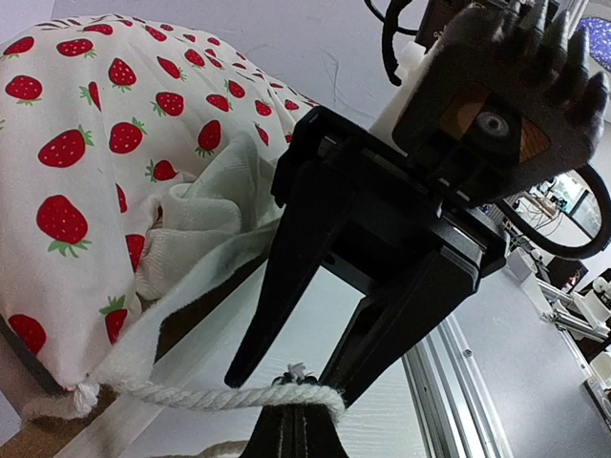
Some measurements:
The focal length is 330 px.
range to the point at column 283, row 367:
0.26 m.
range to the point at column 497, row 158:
0.06 m.
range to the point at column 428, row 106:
0.07 m.
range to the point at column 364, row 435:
0.23 m.
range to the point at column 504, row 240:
0.12 m.
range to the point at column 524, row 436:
0.27 m.
